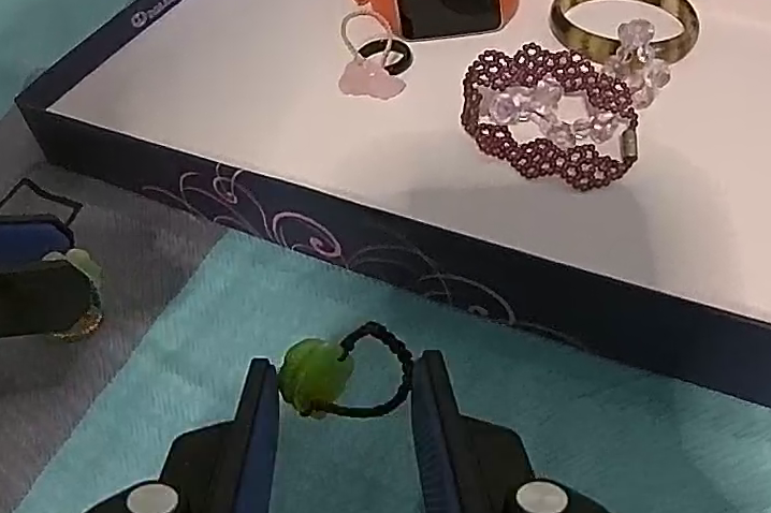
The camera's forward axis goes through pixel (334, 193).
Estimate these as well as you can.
> What is the camera-relative position of the pink charm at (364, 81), in millimeters, with the axes x right, y down, z forward?
[9, -51, 245]
> xyz of the green bead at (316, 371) relative to the camera, in millimeters, axes x right, y down, z forward.
[-5, 30, 124]
